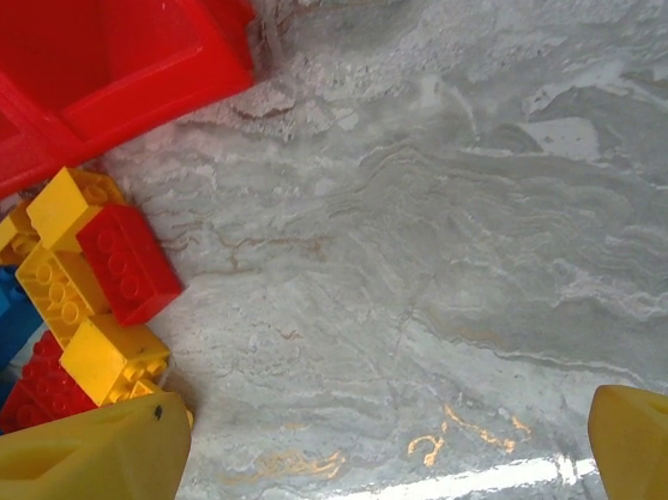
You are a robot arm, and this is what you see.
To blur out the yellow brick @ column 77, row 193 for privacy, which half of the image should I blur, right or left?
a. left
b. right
a
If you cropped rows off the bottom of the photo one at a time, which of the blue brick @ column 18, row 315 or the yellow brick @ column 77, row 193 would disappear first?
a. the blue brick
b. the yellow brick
a
